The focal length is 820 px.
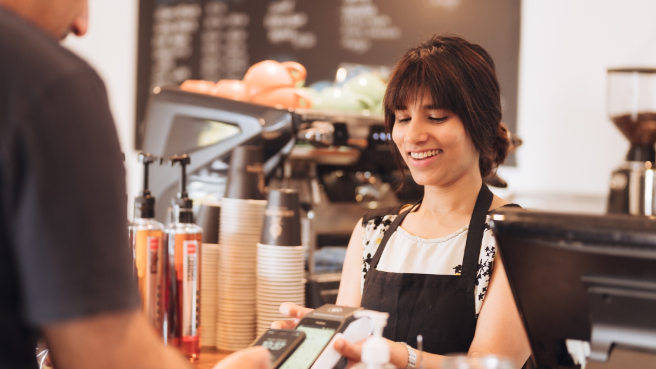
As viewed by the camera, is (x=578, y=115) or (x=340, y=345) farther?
(x=578, y=115)

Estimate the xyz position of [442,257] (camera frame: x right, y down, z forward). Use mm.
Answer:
(247, 157, 1790)

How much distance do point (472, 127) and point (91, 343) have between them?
1.16 metres

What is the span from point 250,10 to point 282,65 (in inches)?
73.1

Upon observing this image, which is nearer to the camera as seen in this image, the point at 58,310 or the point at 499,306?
the point at 58,310

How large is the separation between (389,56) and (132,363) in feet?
10.5

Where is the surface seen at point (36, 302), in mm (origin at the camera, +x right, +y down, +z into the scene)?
(-274, 111, 755)

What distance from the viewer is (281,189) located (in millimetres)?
2024

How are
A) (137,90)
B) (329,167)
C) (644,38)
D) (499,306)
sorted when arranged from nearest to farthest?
(499,306) < (329,167) < (644,38) < (137,90)

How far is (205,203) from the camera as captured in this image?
2.07 meters

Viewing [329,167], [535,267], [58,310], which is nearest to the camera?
[58,310]

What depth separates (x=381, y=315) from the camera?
4.05 feet

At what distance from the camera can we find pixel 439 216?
6.10ft

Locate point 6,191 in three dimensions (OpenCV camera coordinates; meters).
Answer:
(-0.30, 0.01, 0.75)

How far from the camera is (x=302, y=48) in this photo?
4.11 meters

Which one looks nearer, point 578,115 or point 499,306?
point 499,306

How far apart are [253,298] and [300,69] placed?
865mm

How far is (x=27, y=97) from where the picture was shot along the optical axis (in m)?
0.75

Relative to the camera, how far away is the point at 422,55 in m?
1.78

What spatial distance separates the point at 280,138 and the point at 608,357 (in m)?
1.26

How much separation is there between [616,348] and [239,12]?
11.6ft

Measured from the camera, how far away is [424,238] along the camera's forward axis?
6.06ft

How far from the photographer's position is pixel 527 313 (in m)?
1.15
